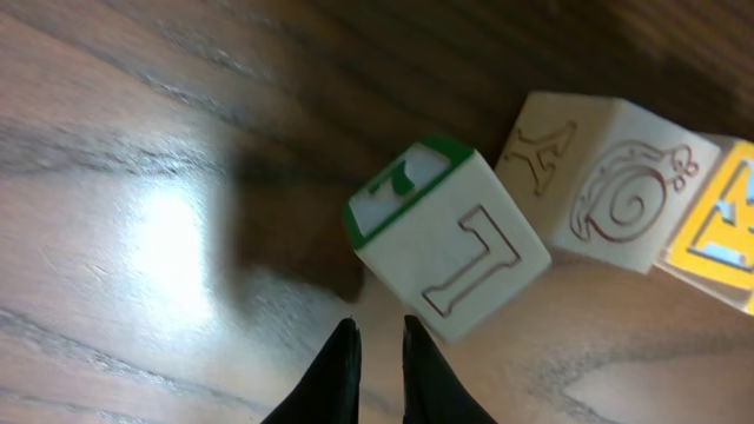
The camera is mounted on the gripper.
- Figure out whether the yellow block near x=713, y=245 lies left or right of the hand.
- Right!
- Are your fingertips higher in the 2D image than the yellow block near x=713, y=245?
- No
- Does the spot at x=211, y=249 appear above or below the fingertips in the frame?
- Above
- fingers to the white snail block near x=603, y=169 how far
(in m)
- roughly 0.07 m
